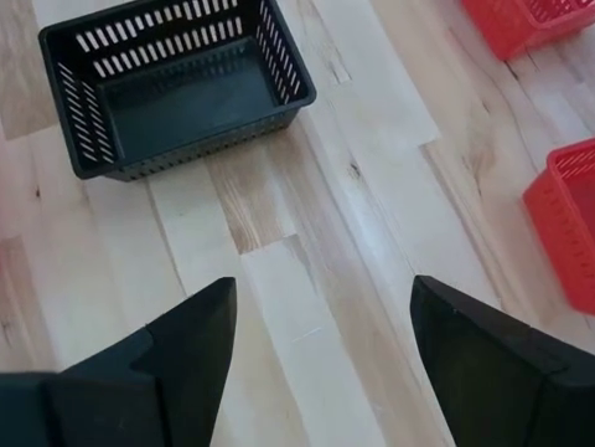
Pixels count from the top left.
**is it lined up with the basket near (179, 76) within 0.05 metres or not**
No.

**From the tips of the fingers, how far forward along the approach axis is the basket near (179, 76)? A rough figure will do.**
24 centimetres from the fingertips.

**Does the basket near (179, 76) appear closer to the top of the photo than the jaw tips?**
Yes.

